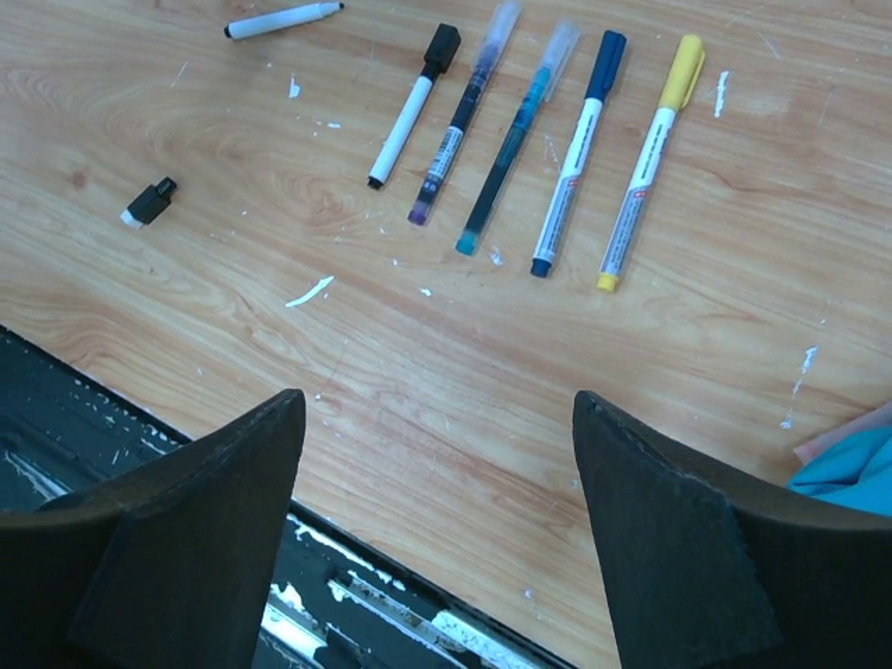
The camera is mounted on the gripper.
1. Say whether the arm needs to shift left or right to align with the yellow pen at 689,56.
right
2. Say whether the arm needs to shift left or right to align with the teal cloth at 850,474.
right
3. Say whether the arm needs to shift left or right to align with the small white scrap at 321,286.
left
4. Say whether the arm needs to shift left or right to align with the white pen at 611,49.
right
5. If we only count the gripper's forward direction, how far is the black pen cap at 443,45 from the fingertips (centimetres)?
24.7
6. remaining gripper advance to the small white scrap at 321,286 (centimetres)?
14.6
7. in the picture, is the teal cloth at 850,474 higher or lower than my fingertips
lower
